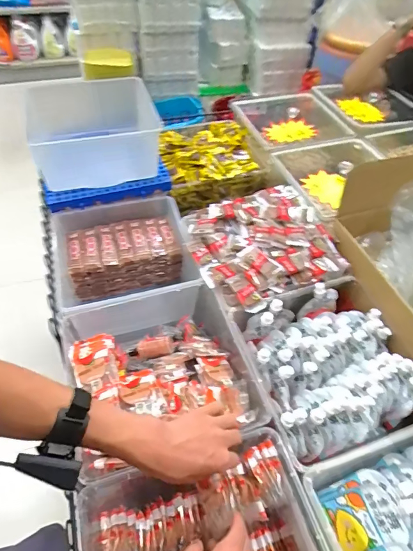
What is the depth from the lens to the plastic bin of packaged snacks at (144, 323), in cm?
69.9
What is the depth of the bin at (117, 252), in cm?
85.2
